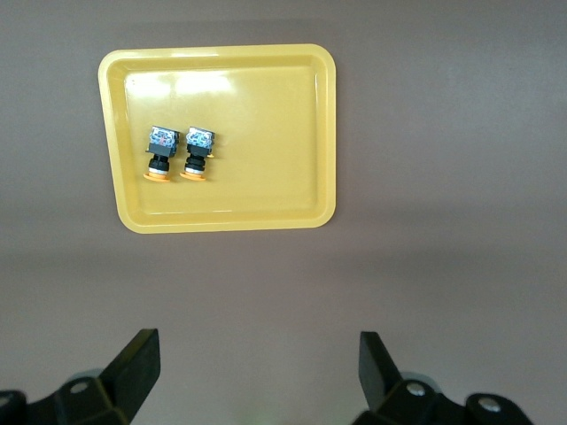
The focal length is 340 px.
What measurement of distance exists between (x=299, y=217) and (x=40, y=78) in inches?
17.24

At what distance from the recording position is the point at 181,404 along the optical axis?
0.635 meters

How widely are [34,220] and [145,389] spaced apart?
54.6 centimetres

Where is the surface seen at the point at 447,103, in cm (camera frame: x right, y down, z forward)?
(24.7, -16.9, 51.9)

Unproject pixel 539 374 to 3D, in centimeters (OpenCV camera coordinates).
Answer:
(47.2, 30.0, 63.3)

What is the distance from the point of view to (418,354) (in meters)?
0.618

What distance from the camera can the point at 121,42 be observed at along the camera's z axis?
1.617ft

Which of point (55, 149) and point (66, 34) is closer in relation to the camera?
point (66, 34)

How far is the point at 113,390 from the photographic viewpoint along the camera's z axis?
0.112 metres

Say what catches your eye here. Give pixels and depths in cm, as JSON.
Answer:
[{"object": "tray", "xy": [265, 132], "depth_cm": 52.5}]

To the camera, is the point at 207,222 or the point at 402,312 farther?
the point at 402,312

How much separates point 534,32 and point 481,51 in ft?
0.258

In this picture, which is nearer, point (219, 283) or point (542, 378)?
point (219, 283)

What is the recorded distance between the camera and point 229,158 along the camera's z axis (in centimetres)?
53.4

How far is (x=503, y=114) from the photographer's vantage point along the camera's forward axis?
52.4 centimetres

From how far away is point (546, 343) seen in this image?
2.024ft

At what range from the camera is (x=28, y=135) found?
52.0 centimetres

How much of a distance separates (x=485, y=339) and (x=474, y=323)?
4.0 centimetres
